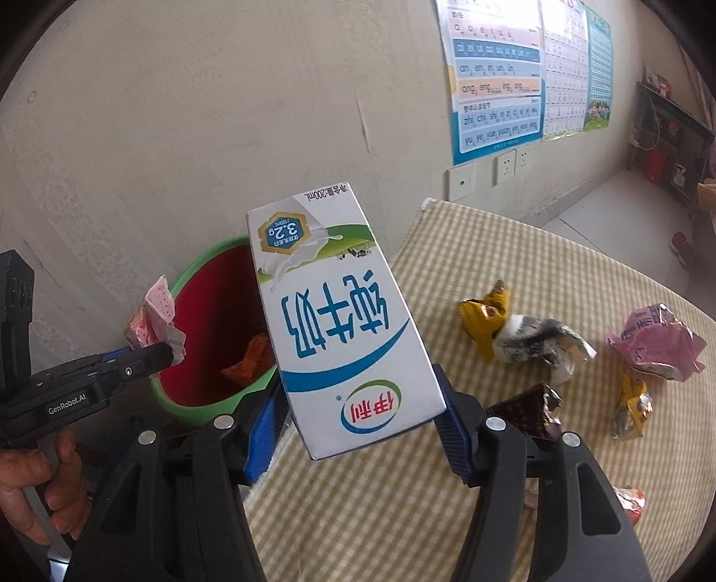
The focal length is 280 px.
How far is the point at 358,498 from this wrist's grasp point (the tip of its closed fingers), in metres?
0.12

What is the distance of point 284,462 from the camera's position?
19.6cm

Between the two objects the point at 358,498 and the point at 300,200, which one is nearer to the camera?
the point at 300,200

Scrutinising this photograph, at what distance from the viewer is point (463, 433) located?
72mm

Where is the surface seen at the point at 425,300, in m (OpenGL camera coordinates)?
(0.065, 0.001, -0.264)

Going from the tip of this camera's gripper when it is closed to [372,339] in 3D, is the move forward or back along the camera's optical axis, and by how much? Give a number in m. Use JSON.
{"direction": "back", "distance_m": 0.036}

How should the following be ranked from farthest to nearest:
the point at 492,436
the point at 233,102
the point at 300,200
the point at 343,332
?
1. the point at 233,102
2. the point at 300,200
3. the point at 343,332
4. the point at 492,436

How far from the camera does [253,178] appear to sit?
1.197 feet

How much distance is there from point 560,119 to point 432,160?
583mm

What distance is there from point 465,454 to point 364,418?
34 millimetres

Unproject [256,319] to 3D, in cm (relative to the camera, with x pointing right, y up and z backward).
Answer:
(-17.1, -3.0, -43.9)

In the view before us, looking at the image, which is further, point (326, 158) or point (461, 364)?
point (326, 158)

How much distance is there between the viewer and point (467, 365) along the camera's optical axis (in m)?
0.22

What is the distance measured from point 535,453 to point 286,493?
0.20m

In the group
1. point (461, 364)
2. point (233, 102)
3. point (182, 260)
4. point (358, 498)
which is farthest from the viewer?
point (182, 260)

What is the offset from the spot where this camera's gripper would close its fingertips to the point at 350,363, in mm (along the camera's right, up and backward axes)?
(-4, 16, 39)

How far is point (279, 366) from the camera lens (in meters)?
0.09

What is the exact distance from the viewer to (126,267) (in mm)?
332

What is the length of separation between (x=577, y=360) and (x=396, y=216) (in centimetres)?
46.1

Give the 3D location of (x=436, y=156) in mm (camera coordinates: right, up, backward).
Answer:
(160, 295, -489)

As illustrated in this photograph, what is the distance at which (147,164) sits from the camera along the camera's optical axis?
26.1 cm

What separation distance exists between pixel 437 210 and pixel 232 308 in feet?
1.11

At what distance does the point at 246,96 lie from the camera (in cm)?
27.2

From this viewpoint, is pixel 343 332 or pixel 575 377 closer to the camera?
pixel 343 332

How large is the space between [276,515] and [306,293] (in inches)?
7.75

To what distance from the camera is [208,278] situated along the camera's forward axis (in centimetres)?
35.6

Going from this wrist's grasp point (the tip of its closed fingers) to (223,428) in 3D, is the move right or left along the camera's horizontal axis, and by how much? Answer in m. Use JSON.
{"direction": "left", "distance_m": 0.042}
